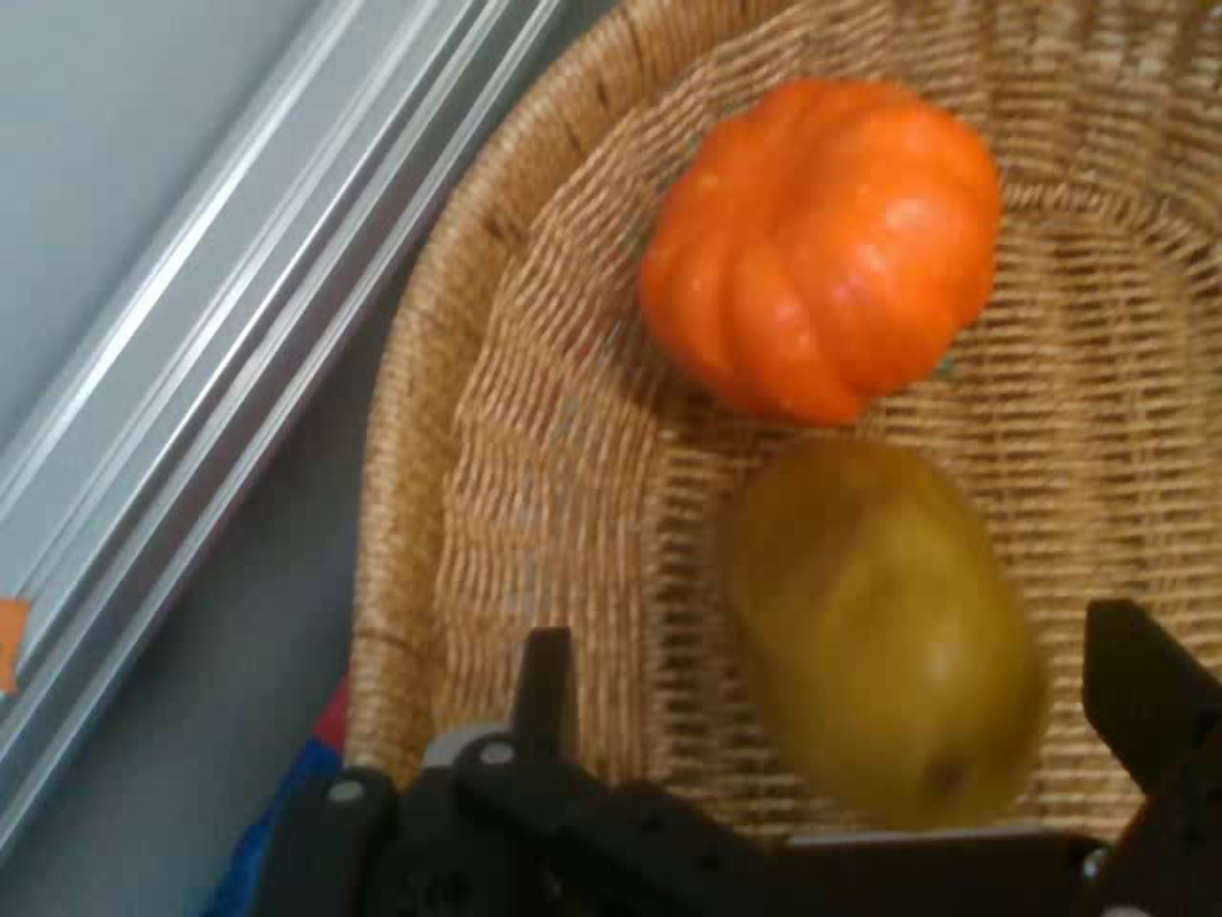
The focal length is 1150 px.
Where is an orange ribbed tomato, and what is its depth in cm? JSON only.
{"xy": [821, 239], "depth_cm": 24.2}
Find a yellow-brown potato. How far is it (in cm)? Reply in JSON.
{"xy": [883, 629], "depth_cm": 23.0}
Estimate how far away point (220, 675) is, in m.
0.354
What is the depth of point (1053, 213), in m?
0.302
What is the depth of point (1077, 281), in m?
0.295
